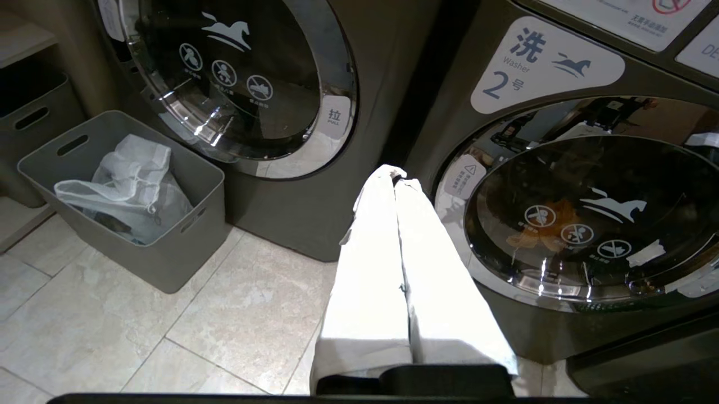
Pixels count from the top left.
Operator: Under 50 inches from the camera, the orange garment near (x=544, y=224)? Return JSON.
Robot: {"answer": true}
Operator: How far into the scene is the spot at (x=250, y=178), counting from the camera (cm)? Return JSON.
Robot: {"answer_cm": 94.3}
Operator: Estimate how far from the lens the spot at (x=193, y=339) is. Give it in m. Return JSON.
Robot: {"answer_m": 0.962}
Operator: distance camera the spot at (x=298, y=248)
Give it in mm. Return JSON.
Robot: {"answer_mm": 1143}
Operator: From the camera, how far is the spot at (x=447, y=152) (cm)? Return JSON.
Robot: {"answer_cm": 66.9}
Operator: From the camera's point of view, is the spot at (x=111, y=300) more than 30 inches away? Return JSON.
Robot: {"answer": true}
